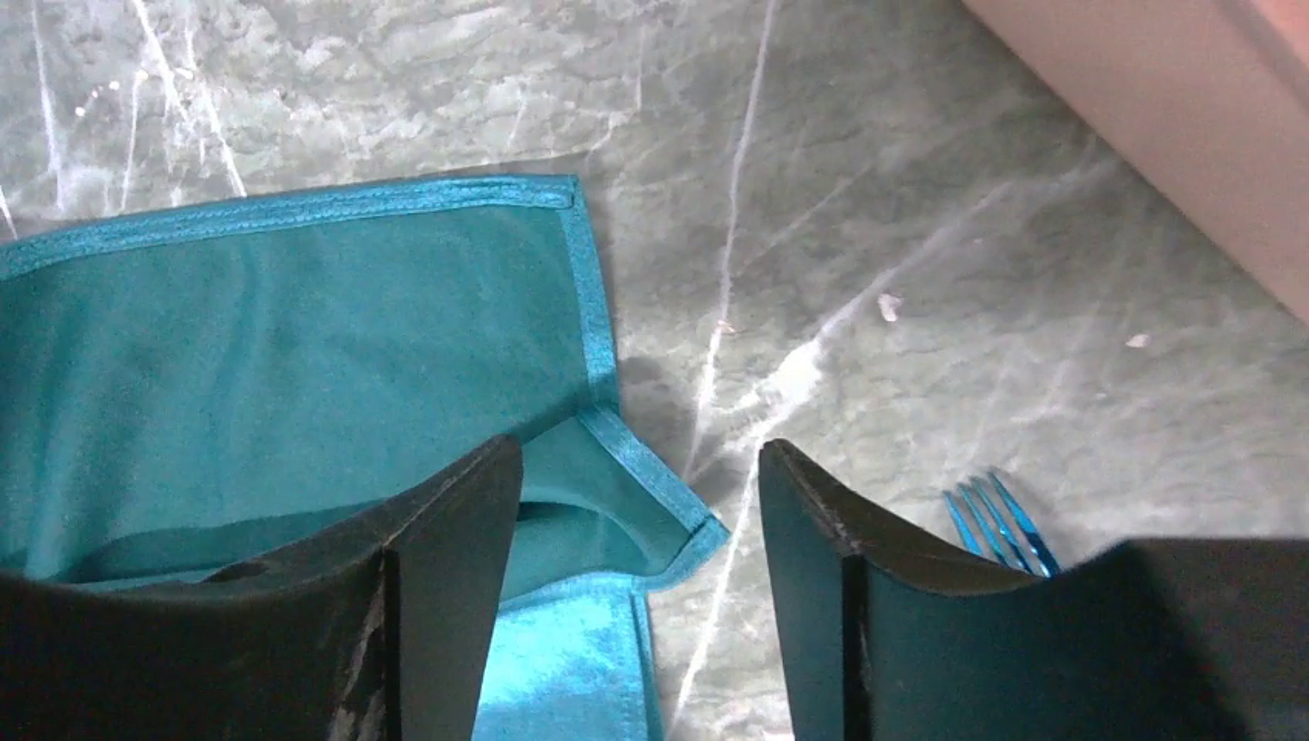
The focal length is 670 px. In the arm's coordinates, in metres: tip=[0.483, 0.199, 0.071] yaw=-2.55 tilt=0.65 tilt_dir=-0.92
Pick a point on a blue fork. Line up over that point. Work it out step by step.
Blue fork: pixel (970, 493)
Going straight down, the gripper lands at: (659, 386)
Error right in the picture ≈ 0.099 m
Error up in the picture ≈ -0.036 m
Picture right, in the arm's axes = (cos(yaw), sin(yaw)) = (cos(-2.55), sin(-2.55)) = (-0.830, -0.558)
Picture up, in the arm's axes = (-sin(yaw), cos(yaw)) = (0.558, -0.830)
Move = error right × picture right + error up × picture up = 0.099 × (-0.830, -0.558) + (-0.036) × (0.558, -0.830) = (-0.102, -0.025) m
New position = tip + move = (0.483, 0.199) + (-0.102, -0.025) = (0.381, 0.174) m
Length of the move = √((-0.102)² + (-0.025)²) = 0.105 m
Lined up before moving (within 0.02 m)? 0.105 ≥ 0.02, so no
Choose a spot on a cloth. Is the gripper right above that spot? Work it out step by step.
Cloth: pixel (270, 351)
Going straight down, the gripper lands at: (659, 386)
Error right in the picture ≈ -0.119 m
Error up in the picture ≈ 0.011 m
Picture right, in the arm's axes = (cos(yaw), sin(yaw)) = (cos(-2.55), sin(-2.55)) = (-0.830, -0.558)
Picture up, in the arm's axes = (-sin(yaw), cos(yaw)) = (0.558, -0.830)
Move = error right × picture right + error up × picture up = -0.119 × (-0.830, -0.558) + 0.011 × (0.558, -0.830) = (0.105, 0.057) m
New position = tip + move = (0.483, 0.199) + (0.105, 0.057) = (0.588, 0.256) m
Length of the move = √(0.105² + 0.057²) = 0.119 m
Lined up (within 0.02 m)? 0.119 ≥ 0.02, so no
